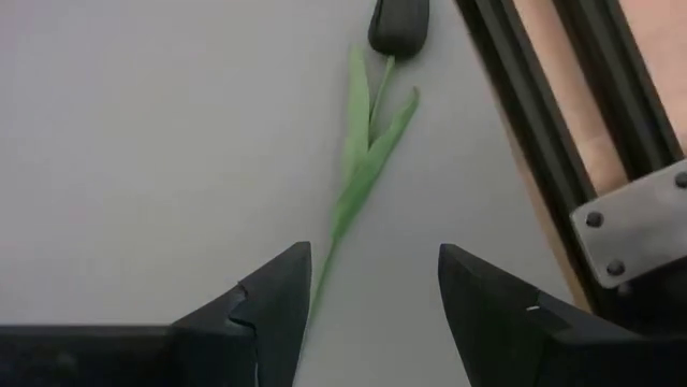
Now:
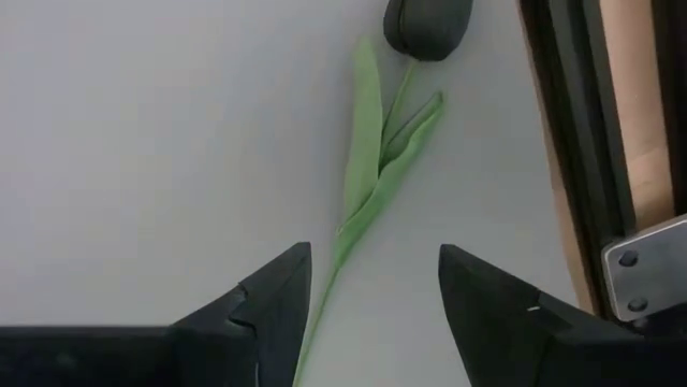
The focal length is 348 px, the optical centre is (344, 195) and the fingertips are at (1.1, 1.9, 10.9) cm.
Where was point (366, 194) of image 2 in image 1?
[358, 164]
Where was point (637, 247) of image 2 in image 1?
[600, 208]
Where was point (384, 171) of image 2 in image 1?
[373, 146]
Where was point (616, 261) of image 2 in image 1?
[584, 222]
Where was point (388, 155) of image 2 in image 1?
[375, 133]
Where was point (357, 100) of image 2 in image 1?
[349, 89]
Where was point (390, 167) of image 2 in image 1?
[377, 142]
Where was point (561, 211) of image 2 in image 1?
[531, 191]
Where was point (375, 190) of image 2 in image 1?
[365, 160]
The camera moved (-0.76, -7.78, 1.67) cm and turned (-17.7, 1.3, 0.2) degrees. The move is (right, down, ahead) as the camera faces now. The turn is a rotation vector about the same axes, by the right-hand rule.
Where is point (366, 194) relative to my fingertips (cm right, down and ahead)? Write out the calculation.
In image 1: (358, 164)
Lens distortion: small
Corrected for the turn = (358, 164) rotated by (17.7, -1.3, -0.2) degrees = (351, 49)
Disparity in y = 49 - 194 = -145 px
Pixels from centre = 49 - 195 = -146 px
Depth = (focal length * move down - pixels from centre * move ahead) / disparity = (348 * (-7.78) - (-146) * 1.67) / (-145) = (-2707.44 - (-243.82)) / (-145) = -2463.62 / (-145) = 17.0 cm
Right of the camera = (x - centre x) * depth / focal length = (366 - 344) * 17.0 / 348 = 1.1 cm
Down from the camera = (y - centre y) * depth / focal length = (194 - 195) * 17.0 / 348 = 0.0 cm
From the fingertips = (right, down, depth) - fingertips = (1.1, 0.0, 17.0) - (1.1, 1.9, 10.9) = (0.0, -1.9, 6.1) cm
Between the fingers? no
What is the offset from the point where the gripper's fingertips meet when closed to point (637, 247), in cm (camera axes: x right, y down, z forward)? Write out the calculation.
In image 1: (600, 208)
Lens distortion: small
Corrected for the turn = (600, 208) rotated by (17.7, -1.3, -0.2) degrees = (597, 98)
Disparity in y = 98 - 247 = -149 px
Pixels from centre = 98 - 195 = -97 px
Depth = (focal length * move down - pixels from centre * move ahead) / disparity = (348 * (-7.78) - (-97) * 1.67) / (-149) = (-2707.44 - (-161.99)) / (-149) = -2545.45 / (-149) = 17.1 cm
Right of the camera: about 14.6 cm
Down from the camera: about 2.6 cm
From the fingertips = (right, down, depth) - fingertips = (14.6, 2.6, 17.1) - (1.1, 1.9, 10.9) = (13.5, 0.7, 6.2) cm
Between the fingers? no
